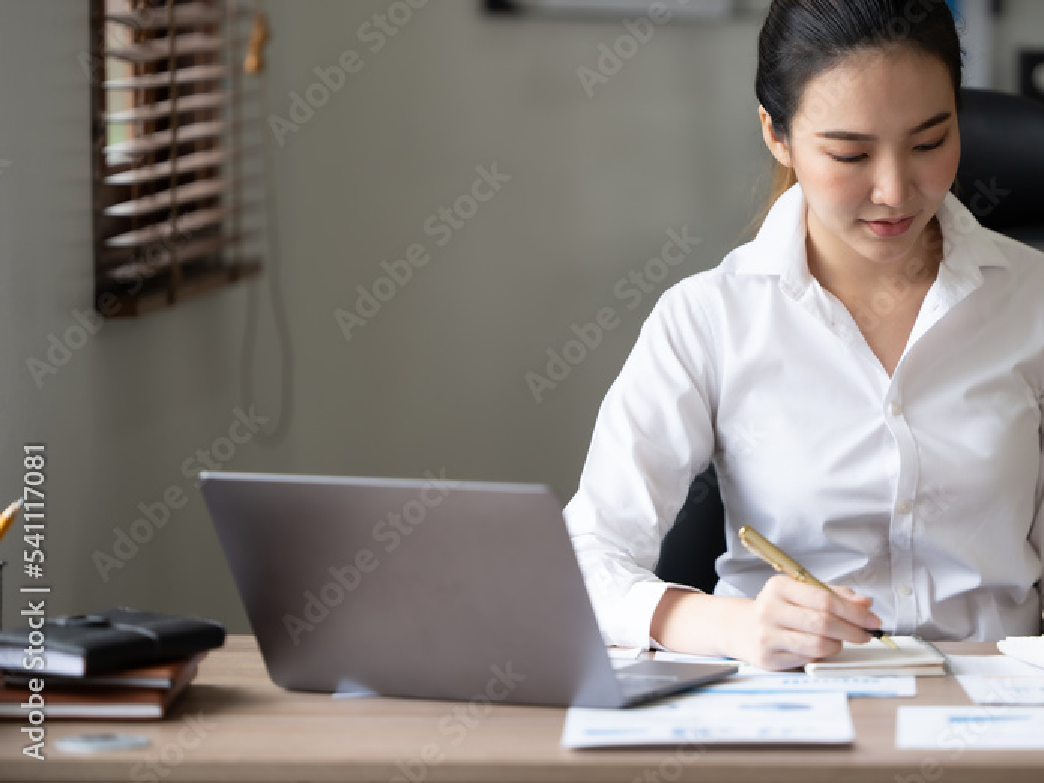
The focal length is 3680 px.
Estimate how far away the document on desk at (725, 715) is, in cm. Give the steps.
Edge pixels: (565, 721), (850, 715)
Physical size ≈ 23.0 cm
Size in pixels = √((850 − 565)² + (721 − 715)²) = 285 px
Distance from the camera = focal length × physical size ÷ size in pixels = 3680 × 23.0 ÷ 285 = 297.0 cm
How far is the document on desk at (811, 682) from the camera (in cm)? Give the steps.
Edge pixels: (728, 678), (916, 687)
Physical size ≈ 15.7 cm
Size in pixels = √((916 − 728)² + (687 − 678)²) = 188 px
Distance from the camera = focal length × physical size ÷ size in pixels = 3680 × 15.7 ÷ 188 = 307.3 cm
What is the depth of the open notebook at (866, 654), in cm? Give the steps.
Edge pixels: (806, 664), (946, 662)
Physical size ≈ 11.9 cm
Size in pixels = √((946 − 806)² + (664 − 662)²) = 140 px
Distance from the camera = focal length × physical size ÷ size in pixels = 3680 × 11.9 ÷ 140 = 312.8 cm
